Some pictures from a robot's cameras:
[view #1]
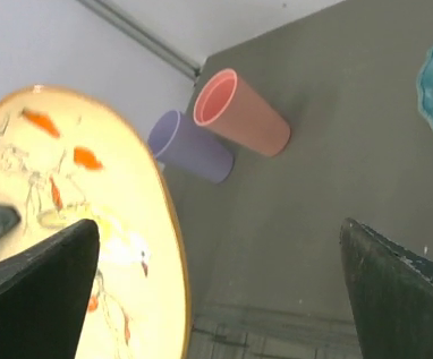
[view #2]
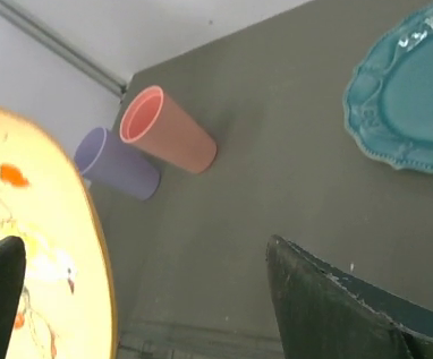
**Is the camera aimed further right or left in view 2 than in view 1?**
right

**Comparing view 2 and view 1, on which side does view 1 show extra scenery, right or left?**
left

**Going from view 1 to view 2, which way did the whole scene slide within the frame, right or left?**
left

